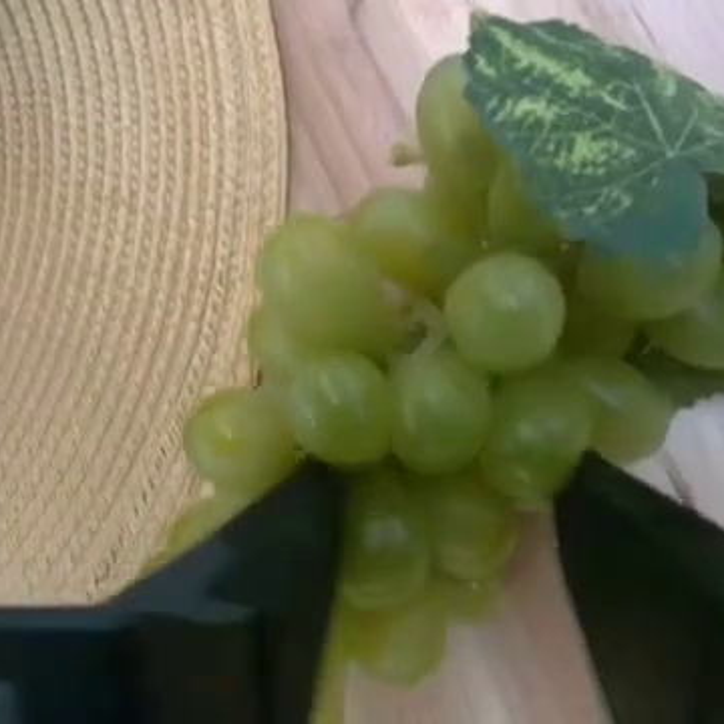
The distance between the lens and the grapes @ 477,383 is 4 inches.
